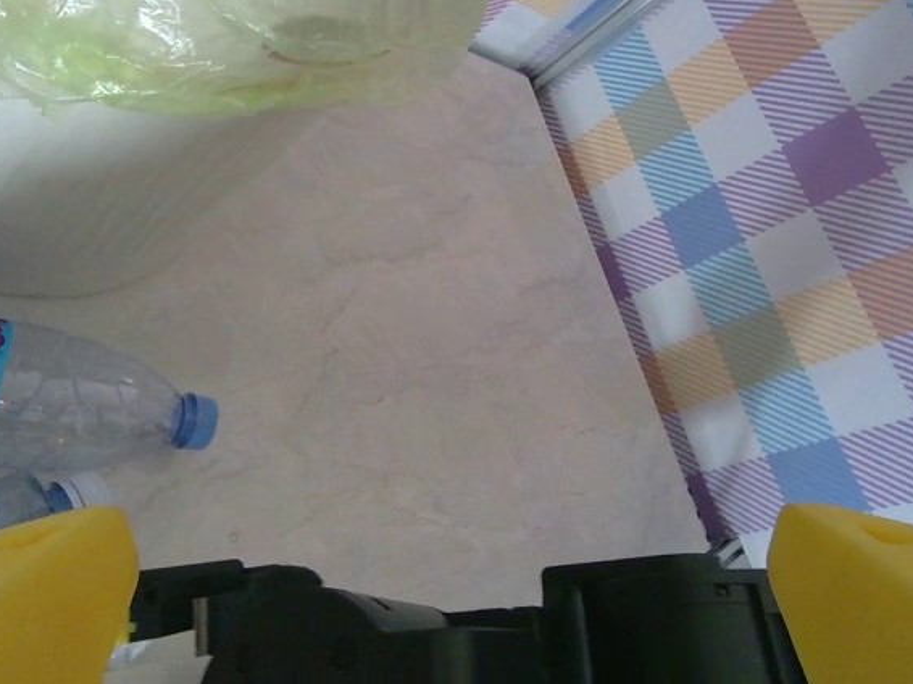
Which statement about distance from the camera is true: the blue-cap bottle @ x=75, y=400 is nearer or the pale green liner @ x=149, y=23 is nearer? Return JSON. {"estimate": "the pale green liner is nearer"}
Starting a slow downward pan at the top of the picture, which would a viewer see before the other: the blue-cap bottle @ x=75, y=400 or the pale green liner @ x=149, y=23? Return JSON. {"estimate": "the pale green liner"}
